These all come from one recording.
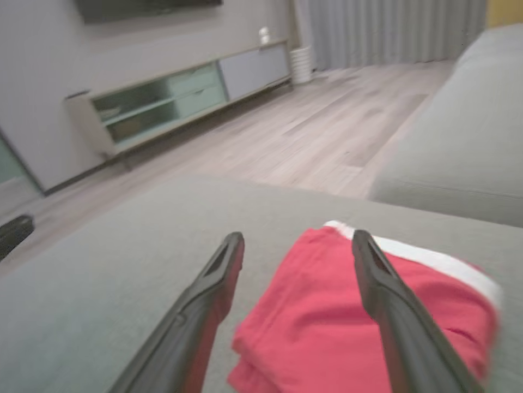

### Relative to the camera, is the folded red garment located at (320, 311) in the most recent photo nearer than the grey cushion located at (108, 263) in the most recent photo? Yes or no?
yes

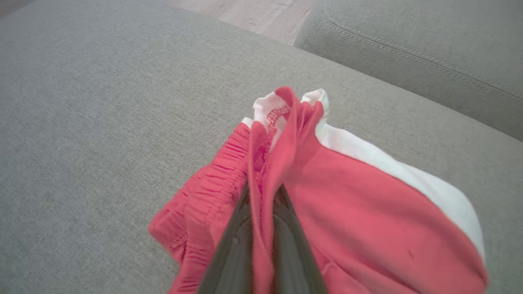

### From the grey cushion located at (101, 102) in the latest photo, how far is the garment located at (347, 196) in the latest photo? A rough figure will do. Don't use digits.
two hundred twenty-three millimetres

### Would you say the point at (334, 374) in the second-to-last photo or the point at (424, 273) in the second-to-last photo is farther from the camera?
the point at (424, 273) in the second-to-last photo

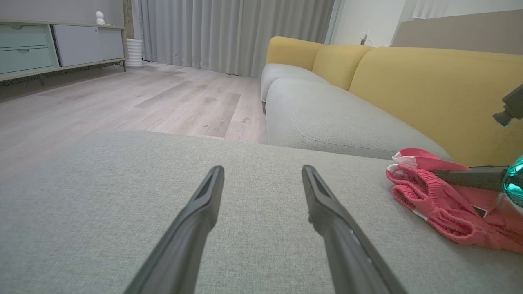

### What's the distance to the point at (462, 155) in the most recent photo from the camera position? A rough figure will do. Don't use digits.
six hundred forty-three millimetres

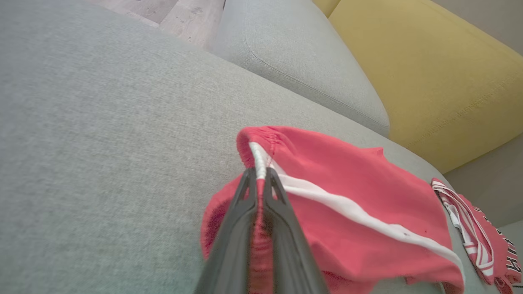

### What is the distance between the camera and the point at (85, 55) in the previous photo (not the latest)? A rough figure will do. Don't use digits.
one thousand seven hundred sixty-three millimetres

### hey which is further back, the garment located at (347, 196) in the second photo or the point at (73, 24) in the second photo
the point at (73, 24) in the second photo

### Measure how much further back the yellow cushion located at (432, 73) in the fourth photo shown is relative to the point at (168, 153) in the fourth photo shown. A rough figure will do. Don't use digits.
four hundred ninety-eight millimetres

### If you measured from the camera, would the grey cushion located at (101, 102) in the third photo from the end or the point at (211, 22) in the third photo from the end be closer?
the grey cushion located at (101, 102) in the third photo from the end

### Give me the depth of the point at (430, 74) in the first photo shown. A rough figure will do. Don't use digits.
two thousand three hundred twenty millimetres

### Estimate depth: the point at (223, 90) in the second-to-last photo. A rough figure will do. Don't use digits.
two thousand two hundred seventy millimetres

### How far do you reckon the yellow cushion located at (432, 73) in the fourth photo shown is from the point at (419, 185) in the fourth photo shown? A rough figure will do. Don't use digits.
six hundred seventy-five millimetres

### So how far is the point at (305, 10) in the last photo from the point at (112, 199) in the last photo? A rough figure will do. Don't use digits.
one thousand thirty-one millimetres

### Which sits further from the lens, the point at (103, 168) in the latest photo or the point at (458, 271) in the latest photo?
the point at (458, 271) in the latest photo

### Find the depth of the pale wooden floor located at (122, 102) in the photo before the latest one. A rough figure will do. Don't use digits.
one thousand four hundred ninety-one millimetres

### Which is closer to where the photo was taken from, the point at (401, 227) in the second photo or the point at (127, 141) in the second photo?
the point at (401, 227) in the second photo

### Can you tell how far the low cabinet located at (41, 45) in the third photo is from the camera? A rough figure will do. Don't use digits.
one thousand three hundred fifty-five millimetres

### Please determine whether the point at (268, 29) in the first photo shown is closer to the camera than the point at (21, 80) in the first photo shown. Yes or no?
no

